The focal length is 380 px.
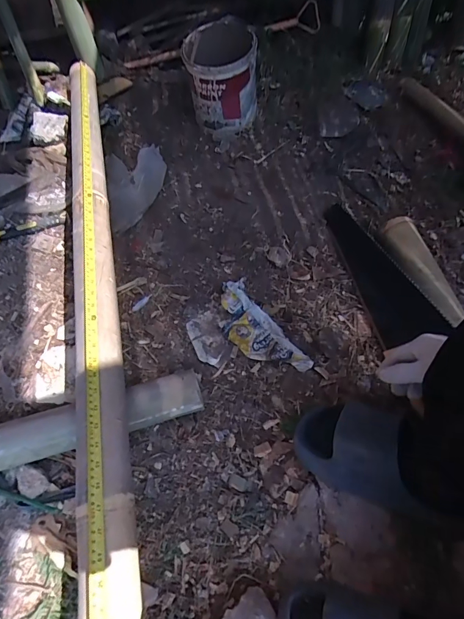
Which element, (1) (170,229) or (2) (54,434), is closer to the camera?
(2) (54,434)

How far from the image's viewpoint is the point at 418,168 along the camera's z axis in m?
0.970

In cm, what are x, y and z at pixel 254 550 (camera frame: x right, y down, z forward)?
(3.2, 34.6, 54.8)

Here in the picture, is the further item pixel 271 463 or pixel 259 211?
pixel 259 211

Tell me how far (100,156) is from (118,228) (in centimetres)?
18.7

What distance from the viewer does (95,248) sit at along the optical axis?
709 millimetres

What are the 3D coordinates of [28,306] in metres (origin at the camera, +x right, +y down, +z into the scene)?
(-0.427, -0.007, 0.802)

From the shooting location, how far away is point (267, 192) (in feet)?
3.071

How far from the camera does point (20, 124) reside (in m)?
1.125

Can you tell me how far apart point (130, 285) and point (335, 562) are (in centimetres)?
60.9

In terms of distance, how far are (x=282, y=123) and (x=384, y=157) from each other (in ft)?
0.996

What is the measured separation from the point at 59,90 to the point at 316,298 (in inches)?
41.96

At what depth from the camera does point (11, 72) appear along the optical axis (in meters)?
1.177

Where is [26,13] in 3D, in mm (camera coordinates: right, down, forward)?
(-704, -1014, 1312)

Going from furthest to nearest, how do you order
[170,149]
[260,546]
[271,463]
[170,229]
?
[170,149], [170,229], [271,463], [260,546]

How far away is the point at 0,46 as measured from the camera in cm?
110.6

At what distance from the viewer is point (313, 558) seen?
21.21 inches

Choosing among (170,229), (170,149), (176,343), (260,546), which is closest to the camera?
(260,546)

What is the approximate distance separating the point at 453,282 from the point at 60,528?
2.826ft

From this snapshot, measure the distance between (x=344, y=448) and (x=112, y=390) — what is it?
344 millimetres

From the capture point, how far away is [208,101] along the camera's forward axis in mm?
995

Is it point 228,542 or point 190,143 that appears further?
point 190,143

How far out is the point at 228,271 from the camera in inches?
32.91
